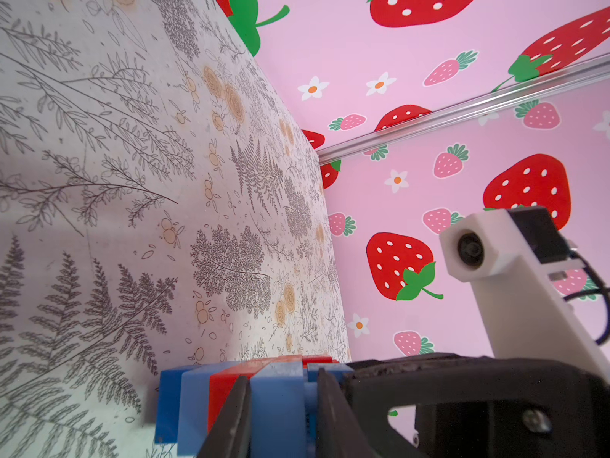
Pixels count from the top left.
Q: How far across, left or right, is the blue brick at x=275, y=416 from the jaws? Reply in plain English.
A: The lateral offset of the blue brick at x=275, y=416 from the gripper fingertips is 0.004 m left.
